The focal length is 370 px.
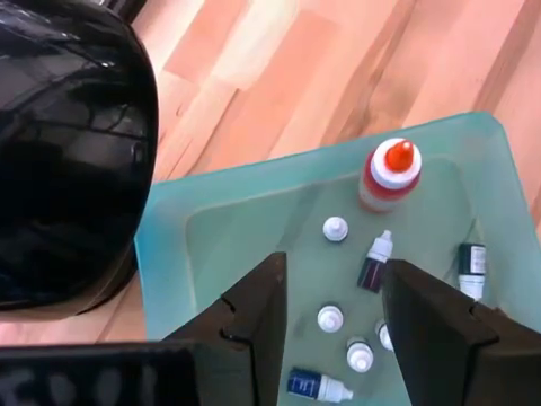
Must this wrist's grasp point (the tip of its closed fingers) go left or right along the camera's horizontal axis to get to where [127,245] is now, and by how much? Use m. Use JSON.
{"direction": "left", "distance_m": 0.068}

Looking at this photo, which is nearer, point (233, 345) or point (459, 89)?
point (233, 345)

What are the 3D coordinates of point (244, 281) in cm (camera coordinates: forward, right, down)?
(8.5, -0.6, 1.8)

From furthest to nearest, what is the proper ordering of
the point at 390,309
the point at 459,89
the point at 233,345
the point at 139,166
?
the point at 459,89, the point at 139,166, the point at 390,309, the point at 233,345

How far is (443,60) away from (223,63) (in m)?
0.196

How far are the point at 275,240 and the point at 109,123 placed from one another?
0.642 ft

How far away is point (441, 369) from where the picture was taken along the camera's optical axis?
6.8cm

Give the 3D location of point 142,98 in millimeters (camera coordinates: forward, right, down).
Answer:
(124, -42, -34)

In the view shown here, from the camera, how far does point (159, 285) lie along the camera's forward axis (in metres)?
0.283

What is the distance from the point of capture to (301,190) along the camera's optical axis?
306 mm

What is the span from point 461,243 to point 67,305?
0.864ft

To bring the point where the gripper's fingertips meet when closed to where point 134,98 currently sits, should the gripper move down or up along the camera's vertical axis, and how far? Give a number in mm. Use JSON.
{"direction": "up", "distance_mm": 54}

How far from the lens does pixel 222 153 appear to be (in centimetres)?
32.4

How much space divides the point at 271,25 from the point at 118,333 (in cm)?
30.0

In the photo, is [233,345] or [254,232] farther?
[254,232]

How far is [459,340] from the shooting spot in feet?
0.201

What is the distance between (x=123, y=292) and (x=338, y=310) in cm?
18.2

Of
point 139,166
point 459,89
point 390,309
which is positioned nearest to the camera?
point 390,309

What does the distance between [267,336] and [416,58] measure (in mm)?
311

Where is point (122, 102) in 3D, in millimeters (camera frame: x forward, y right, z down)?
(124, -48, -33)

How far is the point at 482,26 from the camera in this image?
304mm

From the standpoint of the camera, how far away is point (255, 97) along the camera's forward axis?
32.9 centimetres

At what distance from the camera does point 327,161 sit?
296mm

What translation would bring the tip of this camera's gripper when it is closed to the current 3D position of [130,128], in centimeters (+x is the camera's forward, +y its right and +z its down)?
(1.6, -6.6, -4.5)

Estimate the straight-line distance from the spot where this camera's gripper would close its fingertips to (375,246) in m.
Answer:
0.177

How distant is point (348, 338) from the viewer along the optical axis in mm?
278

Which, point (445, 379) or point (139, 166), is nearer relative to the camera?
point (445, 379)
